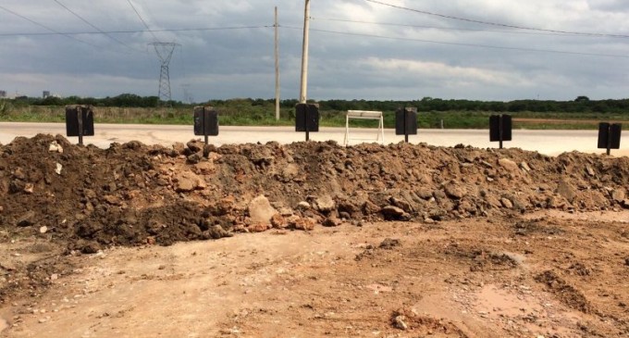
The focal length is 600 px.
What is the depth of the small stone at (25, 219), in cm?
791.8
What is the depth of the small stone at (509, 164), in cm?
1125.8
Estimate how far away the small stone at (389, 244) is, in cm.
741.4
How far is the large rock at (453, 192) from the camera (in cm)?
958.6
